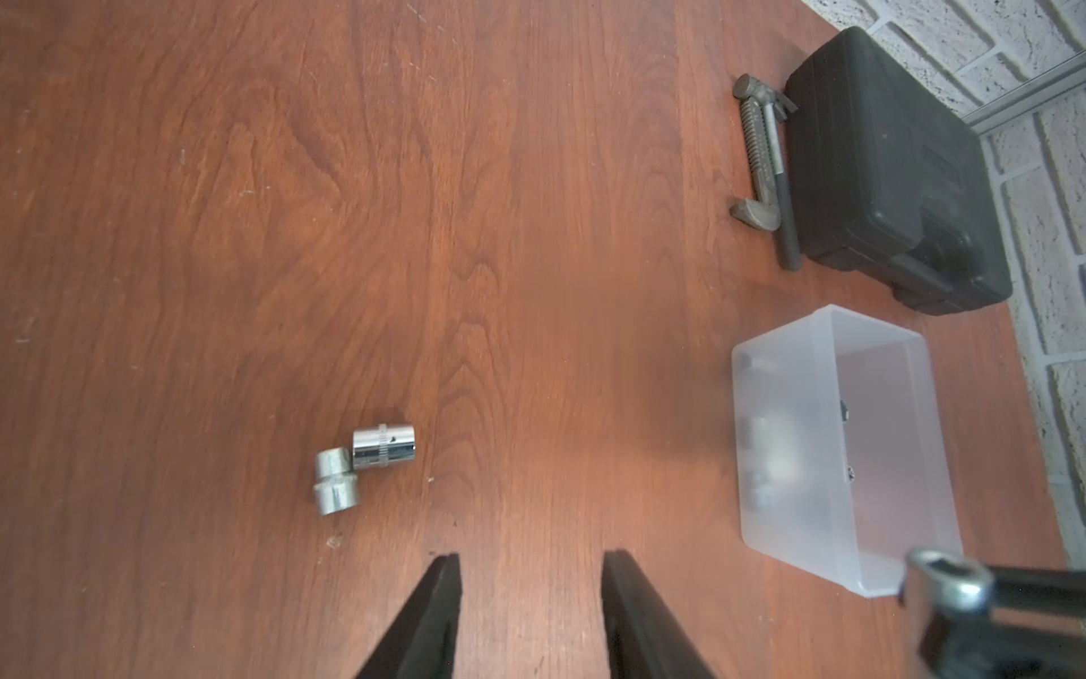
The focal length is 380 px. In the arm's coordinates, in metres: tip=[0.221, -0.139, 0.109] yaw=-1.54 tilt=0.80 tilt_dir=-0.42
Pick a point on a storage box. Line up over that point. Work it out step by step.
Storage box: at (771, 529)
Where the gripper would land: (451, 506)
Gap right in the picture: about 0.192 m
Gap up in the picture: about -0.022 m
Picture right, in the arm's axes = (cos(yaw), sin(yaw)) = (cos(-1.54), sin(-1.54)) = (0.031, -1.000)
Picture up, in the arm's axes = (-sin(yaw), cos(yaw)) = (1.000, 0.031)
Move = gap right * picture right + gap up * picture up = 0.192 * (0.031, -1.000) + (-0.022) * (1.000, 0.031) = (-0.016, -0.193) m
Target = tip + move = (0.221, -0.139) + (-0.016, -0.193) = (0.205, -0.332) m
Distance to move = sqrt((-0.016)^2 + (-0.193)^2) = 0.194 m
Lined up to begin with (within 0.02 m)? 0.194 >= 0.02, so no
